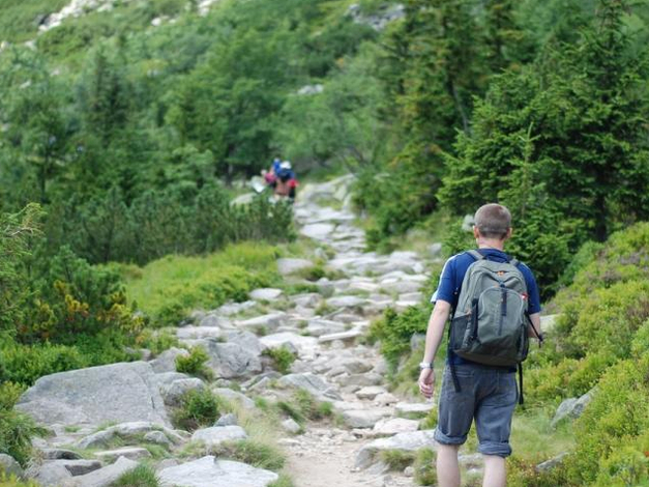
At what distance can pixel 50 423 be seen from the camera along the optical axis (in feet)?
29.0

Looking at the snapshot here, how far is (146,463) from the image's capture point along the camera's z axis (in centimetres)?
714

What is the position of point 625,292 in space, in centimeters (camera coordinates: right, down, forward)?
(297, 49, 926)

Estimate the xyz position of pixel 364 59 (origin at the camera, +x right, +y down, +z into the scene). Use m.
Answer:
(1.69, -7.70, 39.27)

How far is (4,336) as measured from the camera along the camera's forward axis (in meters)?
7.52

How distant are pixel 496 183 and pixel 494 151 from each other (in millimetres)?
458

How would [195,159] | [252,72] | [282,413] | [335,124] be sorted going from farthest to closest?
1. [252,72]
2. [335,124]
3. [195,159]
4. [282,413]

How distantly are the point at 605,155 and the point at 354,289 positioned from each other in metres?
5.75

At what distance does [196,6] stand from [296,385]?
7199 cm

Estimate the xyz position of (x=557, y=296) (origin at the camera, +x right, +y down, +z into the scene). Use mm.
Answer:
(2645, 606, 10635)

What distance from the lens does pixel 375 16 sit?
55.1m

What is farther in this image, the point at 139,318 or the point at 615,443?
the point at 139,318

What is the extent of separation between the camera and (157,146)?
2909cm

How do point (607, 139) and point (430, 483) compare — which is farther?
point (607, 139)

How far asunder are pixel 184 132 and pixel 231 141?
357cm

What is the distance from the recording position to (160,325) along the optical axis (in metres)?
14.3

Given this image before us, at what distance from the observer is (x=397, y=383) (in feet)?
37.9

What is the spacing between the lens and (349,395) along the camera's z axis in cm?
1150

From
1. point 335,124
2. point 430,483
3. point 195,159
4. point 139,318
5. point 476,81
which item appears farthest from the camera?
point 335,124

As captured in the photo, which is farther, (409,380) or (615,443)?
(409,380)

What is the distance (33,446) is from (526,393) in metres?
4.34

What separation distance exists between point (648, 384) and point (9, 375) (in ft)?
20.6

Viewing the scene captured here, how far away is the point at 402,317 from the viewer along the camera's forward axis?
12419 millimetres
